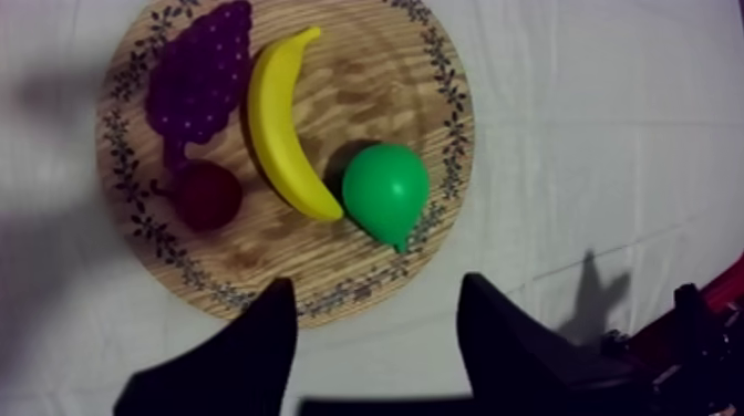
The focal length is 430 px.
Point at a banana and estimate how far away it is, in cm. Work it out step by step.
Location: (292, 176)
Opposite edges: (280, 39), (301, 212)
Span in the image = √((301 − 280)² + (212 − 39)²) = 174 px
Actual span ≈ 13.4 cm
Distance = focal length × actual span ÷ span in the image = 430 × 13.4 ÷ 174 = 33.1 cm
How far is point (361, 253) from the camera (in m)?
0.372
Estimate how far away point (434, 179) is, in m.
0.385
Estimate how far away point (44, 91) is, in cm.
26.0
